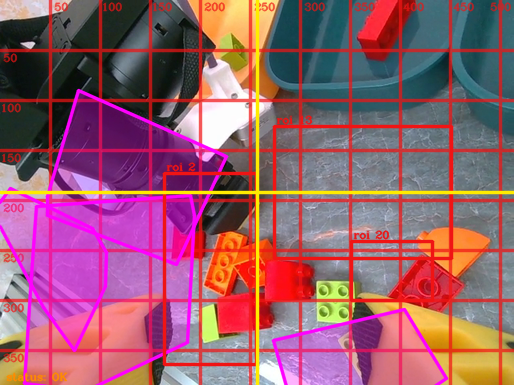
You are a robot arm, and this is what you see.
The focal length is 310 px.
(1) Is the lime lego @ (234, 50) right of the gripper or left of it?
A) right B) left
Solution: B) left
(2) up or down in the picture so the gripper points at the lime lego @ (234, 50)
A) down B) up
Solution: B) up
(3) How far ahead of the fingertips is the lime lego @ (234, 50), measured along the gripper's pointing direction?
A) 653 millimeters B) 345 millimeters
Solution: B) 345 millimeters
